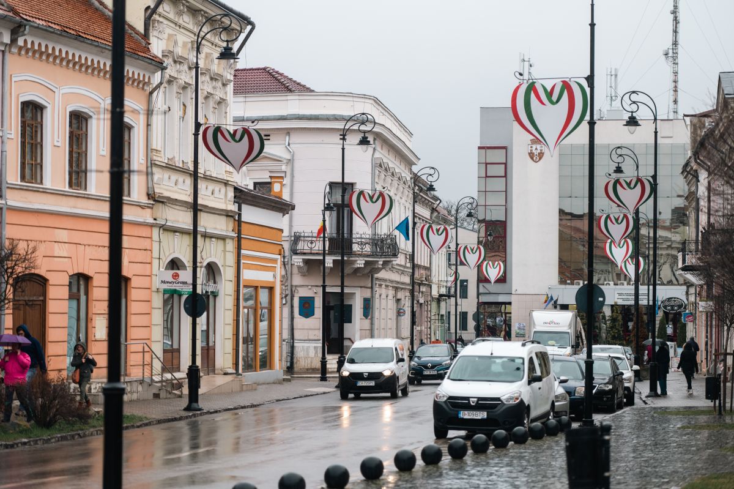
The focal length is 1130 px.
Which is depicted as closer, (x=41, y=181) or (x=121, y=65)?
(x=121, y=65)

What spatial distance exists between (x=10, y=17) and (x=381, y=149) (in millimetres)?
39992

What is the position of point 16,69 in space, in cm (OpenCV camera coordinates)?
(-812, -405, 2625)

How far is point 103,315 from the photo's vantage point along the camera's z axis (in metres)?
30.0

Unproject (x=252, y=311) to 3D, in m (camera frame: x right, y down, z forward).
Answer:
(-4.37, 2.54, 43.22)

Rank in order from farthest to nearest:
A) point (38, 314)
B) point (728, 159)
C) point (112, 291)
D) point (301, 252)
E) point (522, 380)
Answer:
point (301, 252) → point (38, 314) → point (522, 380) → point (728, 159) → point (112, 291)

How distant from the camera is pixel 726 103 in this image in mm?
16812

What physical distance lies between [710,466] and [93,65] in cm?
2001

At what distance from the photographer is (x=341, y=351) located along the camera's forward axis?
1993 inches

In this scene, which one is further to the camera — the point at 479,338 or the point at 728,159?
the point at 479,338

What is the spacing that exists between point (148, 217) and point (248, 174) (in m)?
24.8

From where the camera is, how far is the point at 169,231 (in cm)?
3422

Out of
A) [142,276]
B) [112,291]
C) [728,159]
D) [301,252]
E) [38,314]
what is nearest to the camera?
[112,291]

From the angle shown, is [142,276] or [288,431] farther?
[142,276]

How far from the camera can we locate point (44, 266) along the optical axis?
27.2 meters

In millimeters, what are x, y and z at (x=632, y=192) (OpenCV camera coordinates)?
(8174, -1603, 34969)

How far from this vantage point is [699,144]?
17.3m

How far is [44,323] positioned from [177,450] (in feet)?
30.6

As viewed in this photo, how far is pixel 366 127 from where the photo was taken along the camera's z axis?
6025 cm

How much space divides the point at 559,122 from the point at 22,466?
13.0m

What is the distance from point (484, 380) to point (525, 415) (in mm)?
1126

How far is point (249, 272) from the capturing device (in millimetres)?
42375

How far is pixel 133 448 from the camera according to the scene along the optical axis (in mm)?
19578
